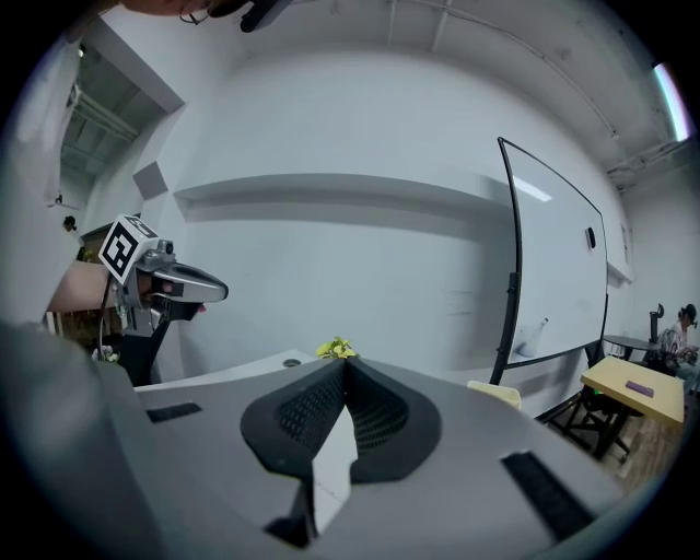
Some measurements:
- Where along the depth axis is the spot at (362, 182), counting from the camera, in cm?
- 63.3 cm
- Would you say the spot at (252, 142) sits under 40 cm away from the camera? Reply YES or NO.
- NO
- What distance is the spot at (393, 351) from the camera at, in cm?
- 72.7 cm
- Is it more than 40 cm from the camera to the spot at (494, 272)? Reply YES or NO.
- YES
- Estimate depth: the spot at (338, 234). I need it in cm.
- 73.4 cm
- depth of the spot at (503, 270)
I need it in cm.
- 70.1 cm
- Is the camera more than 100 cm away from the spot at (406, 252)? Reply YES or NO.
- NO
